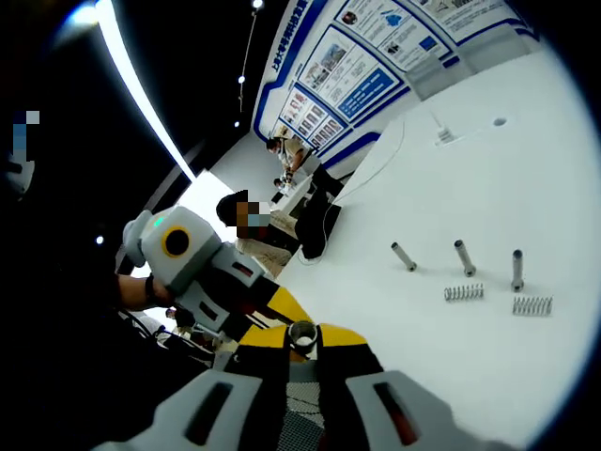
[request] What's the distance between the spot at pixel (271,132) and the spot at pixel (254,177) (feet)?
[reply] 3.8
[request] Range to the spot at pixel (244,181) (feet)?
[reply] 14.6
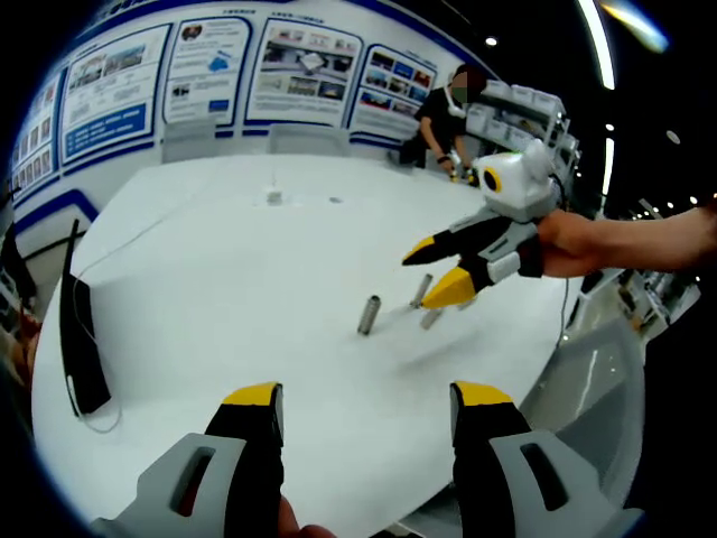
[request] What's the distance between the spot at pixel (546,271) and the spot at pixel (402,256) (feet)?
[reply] 0.9
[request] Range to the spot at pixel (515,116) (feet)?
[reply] 8.3
